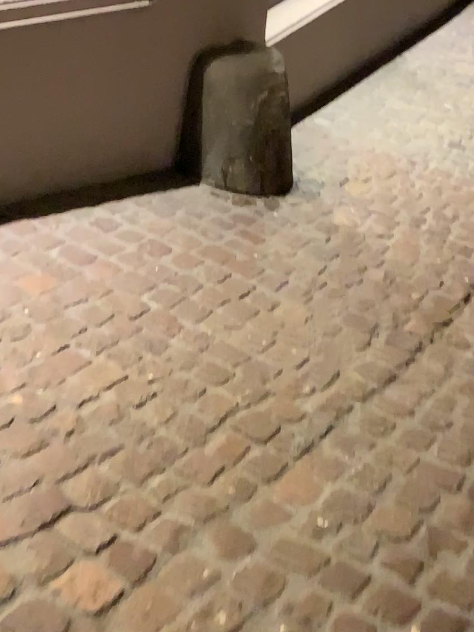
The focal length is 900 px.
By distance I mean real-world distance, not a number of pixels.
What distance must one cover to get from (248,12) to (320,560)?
7.46 feet

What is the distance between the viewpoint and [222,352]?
7.67ft

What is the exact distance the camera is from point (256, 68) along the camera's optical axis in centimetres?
315

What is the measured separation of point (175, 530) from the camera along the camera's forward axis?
1.75m

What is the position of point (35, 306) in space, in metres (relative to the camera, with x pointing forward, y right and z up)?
(2.38, -0.53, 0.03)

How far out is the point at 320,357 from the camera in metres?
2.39

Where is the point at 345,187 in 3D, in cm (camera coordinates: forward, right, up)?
(349, 42, 49)

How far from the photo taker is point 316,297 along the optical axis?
2672 millimetres

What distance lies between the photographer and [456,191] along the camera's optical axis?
3.63m

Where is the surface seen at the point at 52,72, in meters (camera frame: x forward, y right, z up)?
(2.77, -0.55, 0.73)

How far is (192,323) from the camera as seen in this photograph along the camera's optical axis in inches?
96.1

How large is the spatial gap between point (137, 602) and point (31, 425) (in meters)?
0.55

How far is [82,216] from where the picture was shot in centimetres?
286

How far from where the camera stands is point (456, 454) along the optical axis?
2.06 metres

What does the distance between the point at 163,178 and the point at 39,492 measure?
1655mm
